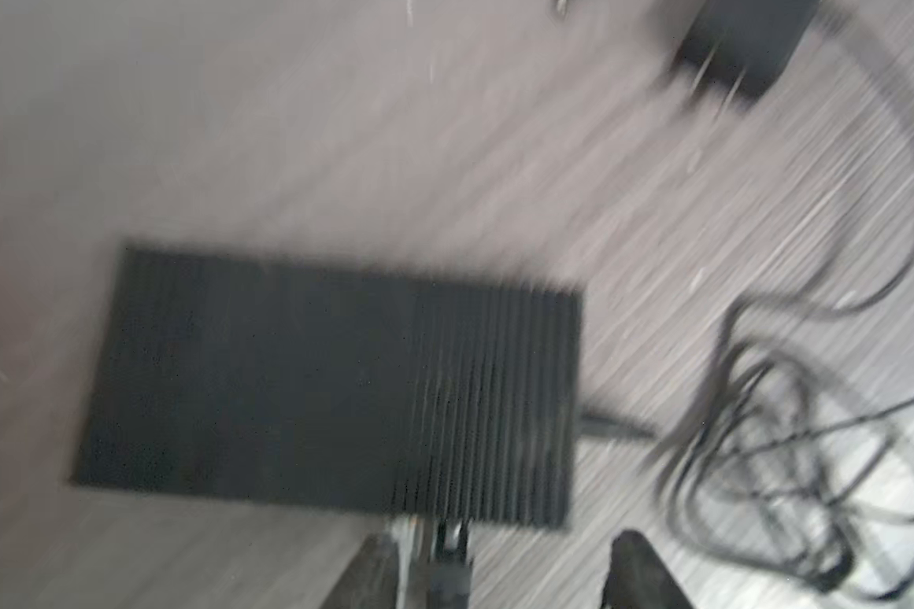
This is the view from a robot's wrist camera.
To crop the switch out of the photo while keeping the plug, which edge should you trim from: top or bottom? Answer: top
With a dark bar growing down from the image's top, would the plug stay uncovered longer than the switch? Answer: yes
